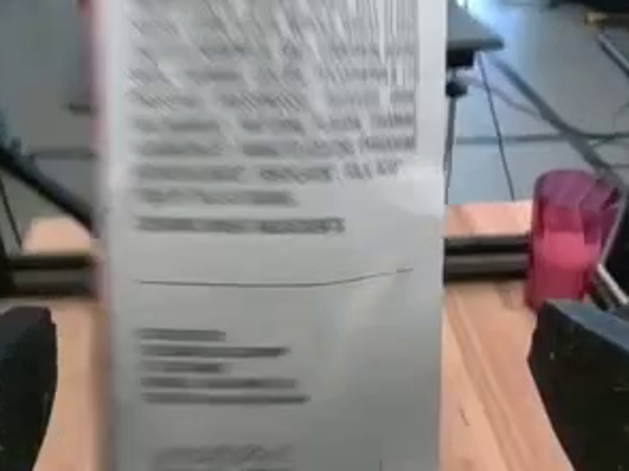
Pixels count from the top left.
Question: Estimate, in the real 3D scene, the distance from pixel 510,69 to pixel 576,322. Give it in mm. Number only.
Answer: 4068

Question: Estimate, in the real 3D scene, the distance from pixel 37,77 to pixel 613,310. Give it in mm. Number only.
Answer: 3372

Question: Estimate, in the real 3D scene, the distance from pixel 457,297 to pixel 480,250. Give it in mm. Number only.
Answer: 90

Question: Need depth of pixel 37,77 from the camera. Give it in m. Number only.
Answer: 3.516

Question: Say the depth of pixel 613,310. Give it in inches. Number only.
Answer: 32.2

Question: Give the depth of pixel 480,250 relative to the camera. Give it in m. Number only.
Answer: 0.920

